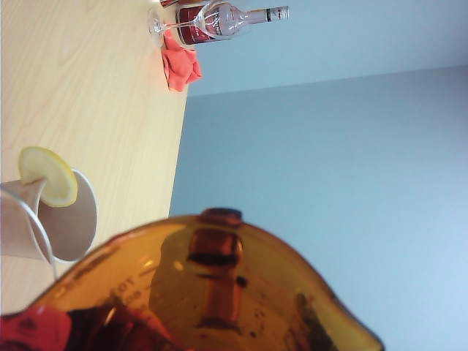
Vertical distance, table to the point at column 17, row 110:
0.0 cm
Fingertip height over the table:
24.7 cm
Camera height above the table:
27.4 cm
